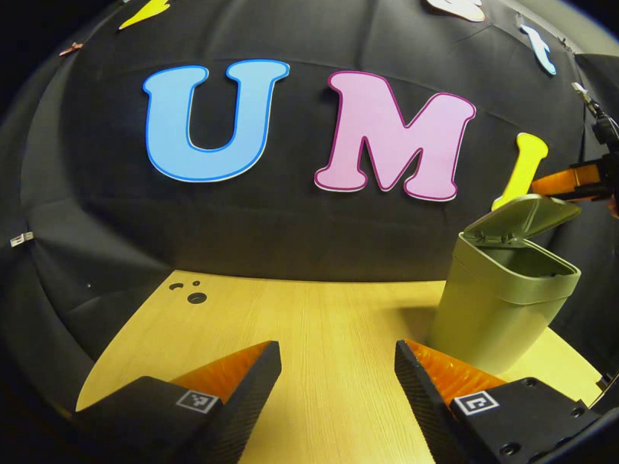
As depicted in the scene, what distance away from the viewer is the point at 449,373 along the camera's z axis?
0.087 m

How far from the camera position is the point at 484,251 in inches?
15.25

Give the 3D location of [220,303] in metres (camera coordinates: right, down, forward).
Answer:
(-0.221, 0.194, 0.548)

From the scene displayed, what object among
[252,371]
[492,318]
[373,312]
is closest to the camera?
[252,371]

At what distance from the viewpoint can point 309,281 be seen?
2.204 ft

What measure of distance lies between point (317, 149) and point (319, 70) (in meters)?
0.195

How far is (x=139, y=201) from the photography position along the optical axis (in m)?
0.485

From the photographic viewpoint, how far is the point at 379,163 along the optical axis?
48.0 cm

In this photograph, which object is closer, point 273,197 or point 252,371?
point 252,371

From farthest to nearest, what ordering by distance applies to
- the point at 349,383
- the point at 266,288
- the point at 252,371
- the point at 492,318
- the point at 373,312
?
the point at 266,288 → the point at 373,312 → the point at 349,383 → the point at 492,318 → the point at 252,371

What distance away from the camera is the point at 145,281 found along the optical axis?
60.2 centimetres

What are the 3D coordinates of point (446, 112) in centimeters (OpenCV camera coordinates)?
(29.5, -31.0, 42.5)

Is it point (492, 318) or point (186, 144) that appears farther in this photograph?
point (186, 144)

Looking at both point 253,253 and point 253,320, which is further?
point 253,253

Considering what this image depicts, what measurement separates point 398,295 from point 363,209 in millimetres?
303

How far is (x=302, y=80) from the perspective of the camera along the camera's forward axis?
0.398 meters

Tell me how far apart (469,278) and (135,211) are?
0.727m

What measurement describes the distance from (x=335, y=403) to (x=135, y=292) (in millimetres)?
619

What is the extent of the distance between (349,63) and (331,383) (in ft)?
2.254

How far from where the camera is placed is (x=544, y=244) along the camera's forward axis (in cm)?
61.0

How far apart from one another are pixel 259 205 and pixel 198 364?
1.272 feet

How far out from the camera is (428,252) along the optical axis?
23.62 inches

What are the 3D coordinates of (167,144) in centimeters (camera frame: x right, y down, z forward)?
(-29.8, -20.3, 41.6)
